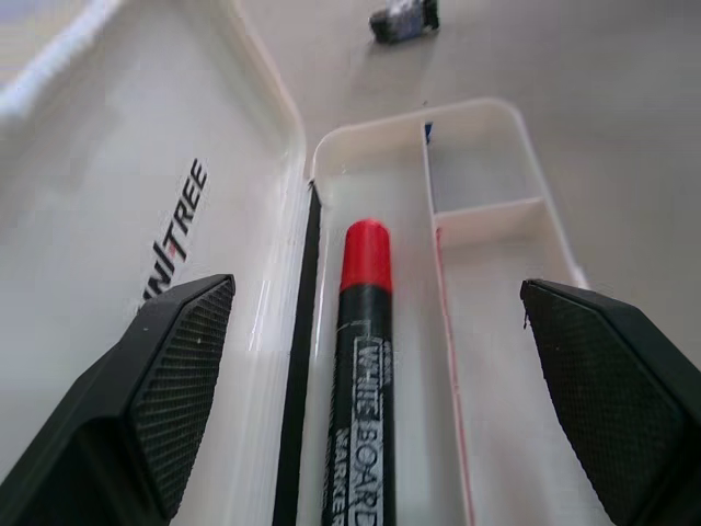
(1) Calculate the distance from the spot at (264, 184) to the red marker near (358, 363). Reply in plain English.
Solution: Straight-line distance, the spot at (264, 184) to the red marker near (358, 363): 80 millimeters.
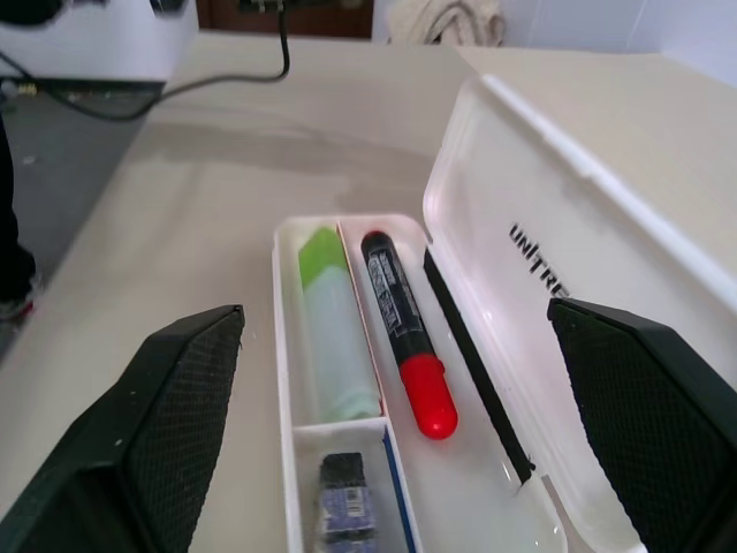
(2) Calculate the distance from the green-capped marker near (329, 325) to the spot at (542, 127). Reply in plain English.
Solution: Straight-line distance, the green-capped marker near (329, 325) to the spot at (542, 127): 121 millimeters.
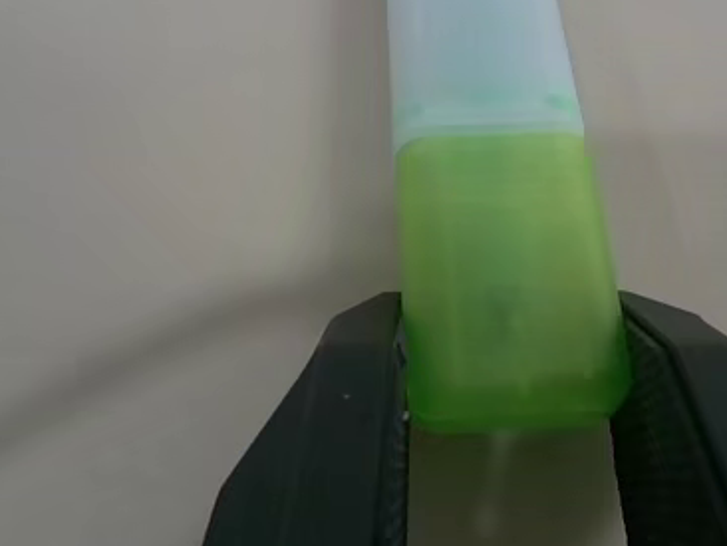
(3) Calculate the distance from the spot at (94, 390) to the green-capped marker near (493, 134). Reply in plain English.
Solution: Straight-line distance, the spot at (94, 390) to the green-capped marker near (493, 134): 58 millimeters.
